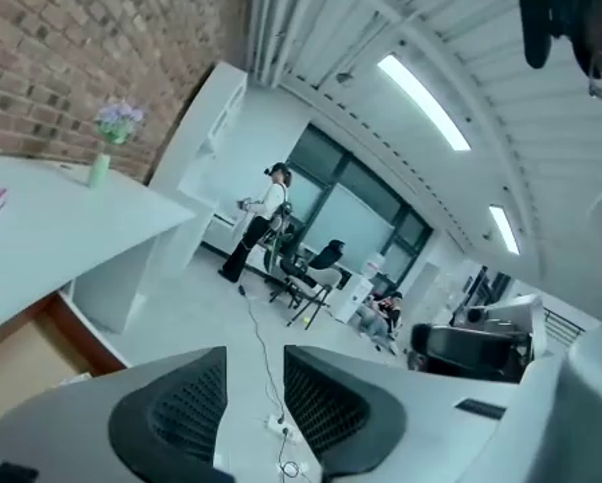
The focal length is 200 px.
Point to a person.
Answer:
(260,224)

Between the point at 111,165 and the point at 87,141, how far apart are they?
335 mm

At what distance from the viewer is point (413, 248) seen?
4.647m

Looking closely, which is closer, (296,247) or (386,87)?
(386,87)

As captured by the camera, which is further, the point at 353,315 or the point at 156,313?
the point at 353,315

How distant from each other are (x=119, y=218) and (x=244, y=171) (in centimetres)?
280.7

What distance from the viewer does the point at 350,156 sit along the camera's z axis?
12.428 ft

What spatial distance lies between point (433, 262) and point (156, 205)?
535.5 centimetres

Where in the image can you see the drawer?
[27, 358]

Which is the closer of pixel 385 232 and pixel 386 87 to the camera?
pixel 386 87

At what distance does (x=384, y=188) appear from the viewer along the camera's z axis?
4140 mm

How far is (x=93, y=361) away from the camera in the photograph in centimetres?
29.4

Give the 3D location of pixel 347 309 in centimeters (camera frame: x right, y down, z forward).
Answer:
(84.8, 117.6, 349.8)

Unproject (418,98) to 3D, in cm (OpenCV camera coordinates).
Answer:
(118.6, -134.7, 166.5)

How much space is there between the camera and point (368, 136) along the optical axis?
3392 mm

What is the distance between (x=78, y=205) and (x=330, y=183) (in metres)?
3.759

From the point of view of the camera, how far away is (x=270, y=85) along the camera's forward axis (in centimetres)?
265.2

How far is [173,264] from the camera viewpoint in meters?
1.741

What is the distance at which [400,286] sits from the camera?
15.138 feet
